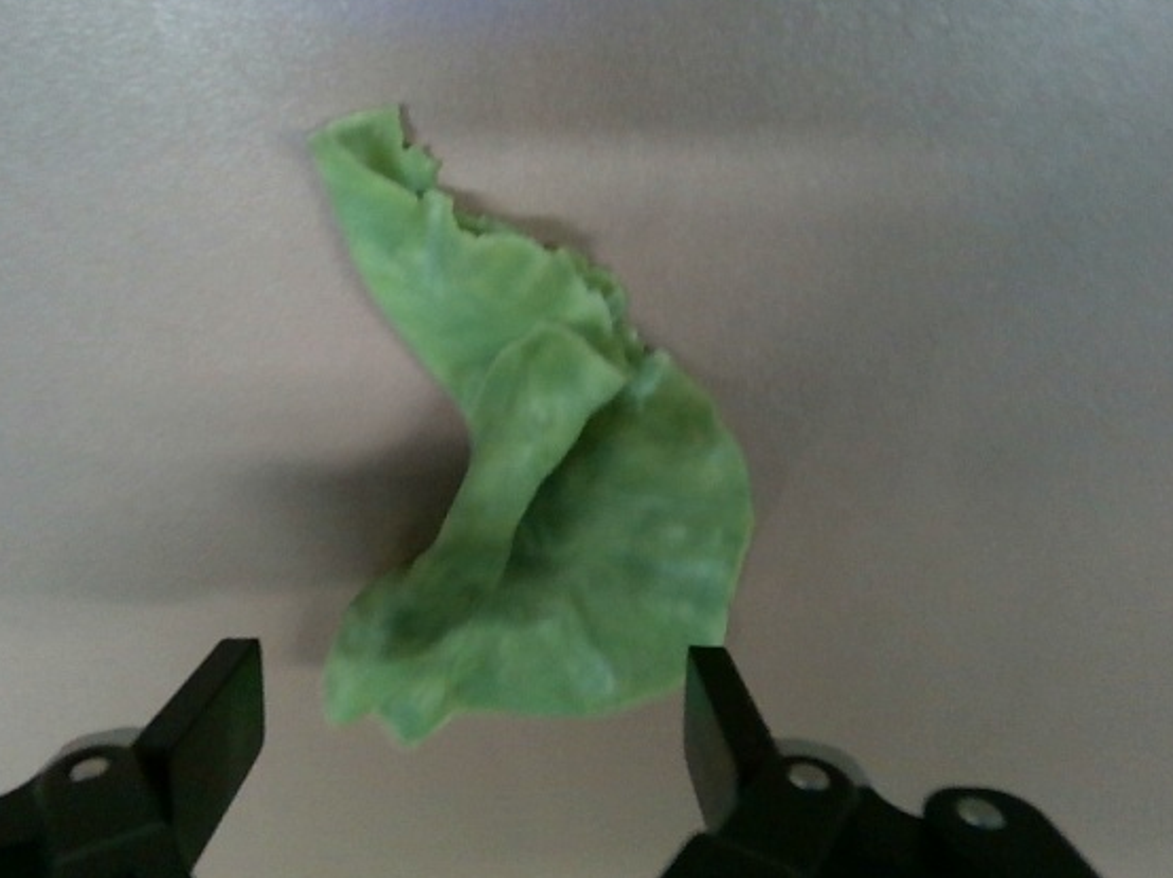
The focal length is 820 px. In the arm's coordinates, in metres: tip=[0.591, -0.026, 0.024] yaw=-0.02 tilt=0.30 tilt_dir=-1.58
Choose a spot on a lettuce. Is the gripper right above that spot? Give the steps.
Lettuce: at (583, 559)
Where the gripper would land: (478, 628)
Offset right in the image ≈ 0.024 m
Offset up in the image ≈ 0.015 m
Image right, in the arm's axes = (cos(yaw), sin(yaw)) = (cos(-0.02), sin(-0.02)) = (1.000, -0.020)
Image up, in the arm's axes = (-sin(yaw), cos(yaw)) = (0.020, 1.000)
Move = offset right × image right + offset up × image up = 0.024 × (1.000, -0.020) + 0.015 × (0.020, 1.000) = (0.024, 0.015) m
Goal = tip + move = (0.591, -0.026) + (0.024, 0.015) = (0.615, -0.011) m
Length of the move = √(0.024² + 0.015²) = 0.028 m
Lined up (within 0.02 m)? 0.028 ≥ 0.02, so no
